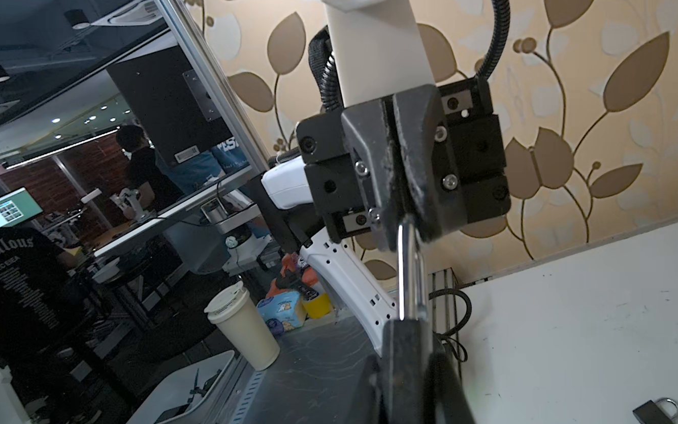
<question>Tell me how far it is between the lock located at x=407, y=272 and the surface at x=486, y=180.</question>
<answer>8.4 cm</answer>
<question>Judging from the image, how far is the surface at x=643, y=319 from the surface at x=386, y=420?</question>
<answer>62.1 cm</answer>
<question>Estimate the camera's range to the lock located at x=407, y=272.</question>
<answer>10.5 cm</answer>
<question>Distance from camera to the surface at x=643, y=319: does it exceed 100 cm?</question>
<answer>Nope</answer>
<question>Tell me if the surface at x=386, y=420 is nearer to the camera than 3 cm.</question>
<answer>Nope</answer>
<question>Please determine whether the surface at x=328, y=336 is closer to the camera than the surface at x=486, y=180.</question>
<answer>Nope</answer>
